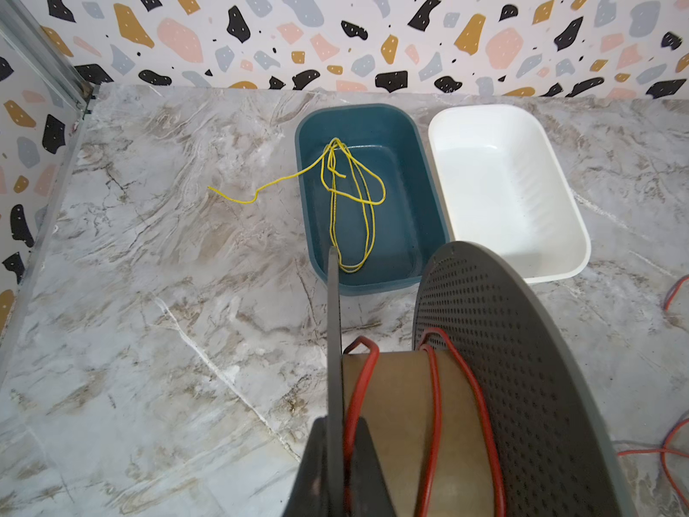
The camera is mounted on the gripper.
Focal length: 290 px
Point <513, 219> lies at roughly 16.8 in from the camera.
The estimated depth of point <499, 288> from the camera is 4.2 in.
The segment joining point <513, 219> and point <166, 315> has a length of 19.2 in.
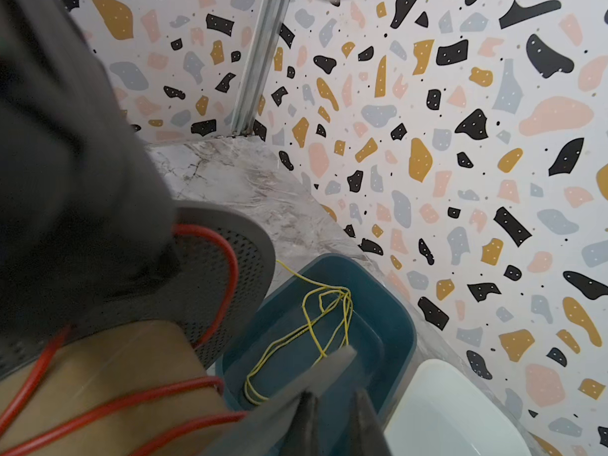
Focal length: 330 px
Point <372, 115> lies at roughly 21.3 in from the camera.
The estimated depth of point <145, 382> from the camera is 4.8 in.
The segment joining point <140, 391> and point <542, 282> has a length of 19.3 in.
